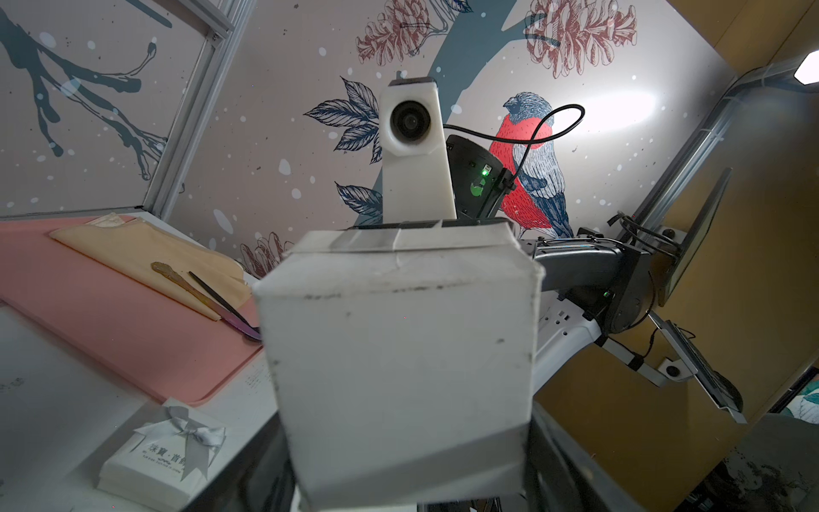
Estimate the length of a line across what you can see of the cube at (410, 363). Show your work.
Actual span ≈ 6.7 cm
Endpoints: (271, 375), (537, 353)
Span in the image = √((537 - 271)² + (375 - 353)²) = 267 px
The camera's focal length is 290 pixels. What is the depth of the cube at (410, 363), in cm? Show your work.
Depth = focal length · actual span / span in the image = 290 · 6.7 / 267 = 7.3 cm
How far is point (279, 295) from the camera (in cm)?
6.6
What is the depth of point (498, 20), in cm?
61.0
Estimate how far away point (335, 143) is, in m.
0.667
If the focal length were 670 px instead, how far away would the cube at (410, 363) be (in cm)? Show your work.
Depth = focal length · actual span / span in the image = 670 · 6.7 / 267 = 16.8 cm
